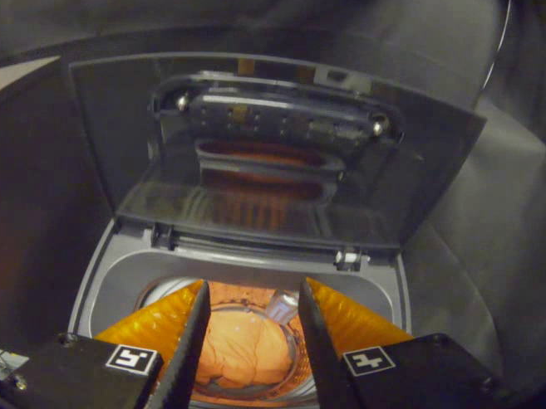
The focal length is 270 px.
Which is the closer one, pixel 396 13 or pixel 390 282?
pixel 390 282

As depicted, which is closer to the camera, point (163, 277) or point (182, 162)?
point (182, 162)

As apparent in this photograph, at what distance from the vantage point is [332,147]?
196 mm

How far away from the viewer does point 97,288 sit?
0.231 m

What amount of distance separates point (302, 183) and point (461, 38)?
1.844ft

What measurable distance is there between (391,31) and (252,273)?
0.557 meters

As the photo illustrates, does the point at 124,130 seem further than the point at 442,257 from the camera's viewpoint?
No

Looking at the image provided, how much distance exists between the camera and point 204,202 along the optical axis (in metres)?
0.249

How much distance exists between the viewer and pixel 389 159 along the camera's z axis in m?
0.205

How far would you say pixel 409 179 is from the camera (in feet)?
0.730

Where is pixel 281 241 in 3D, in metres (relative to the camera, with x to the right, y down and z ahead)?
(0.009, 0.047, 0.288)

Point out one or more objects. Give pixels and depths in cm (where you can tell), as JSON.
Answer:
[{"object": "round metal drum", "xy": [276, 306]}, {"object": "dark translucent folding lid", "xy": [270, 152]}, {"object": "crumpled orange cloth", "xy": [248, 352]}, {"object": "grey top-loading washing machine", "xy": [105, 287], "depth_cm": 24.0}]

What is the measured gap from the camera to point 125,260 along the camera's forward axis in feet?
0.865

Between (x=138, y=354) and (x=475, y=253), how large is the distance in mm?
666

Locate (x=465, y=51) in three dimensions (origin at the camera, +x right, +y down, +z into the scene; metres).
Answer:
(0.443, -0.372, 0.372)

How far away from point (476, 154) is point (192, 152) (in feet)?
1.977

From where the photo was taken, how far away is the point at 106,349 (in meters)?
0.065

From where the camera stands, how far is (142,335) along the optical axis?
0.088 m
